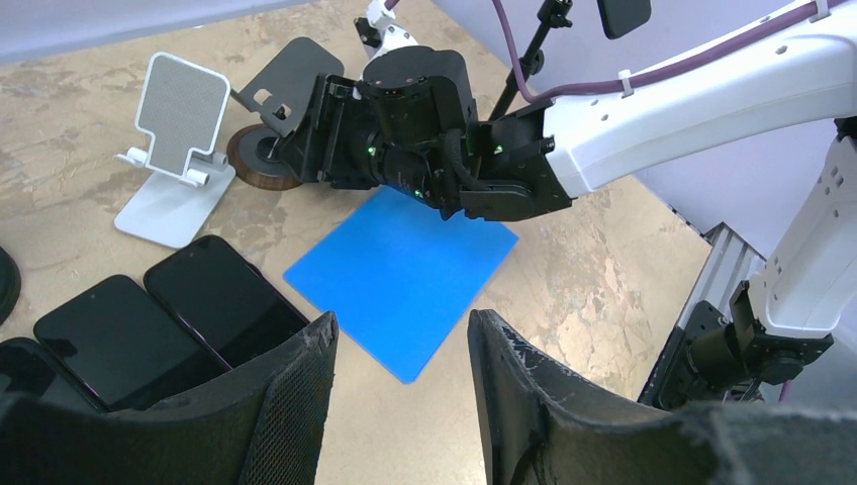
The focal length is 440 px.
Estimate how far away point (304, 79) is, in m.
0.42
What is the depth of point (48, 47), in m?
0.46
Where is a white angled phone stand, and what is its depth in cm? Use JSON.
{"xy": [168, 209], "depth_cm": 40.3}
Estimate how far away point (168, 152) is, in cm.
36.7
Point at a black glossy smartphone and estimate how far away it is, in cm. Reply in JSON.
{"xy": [33, 376], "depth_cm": 30.2}
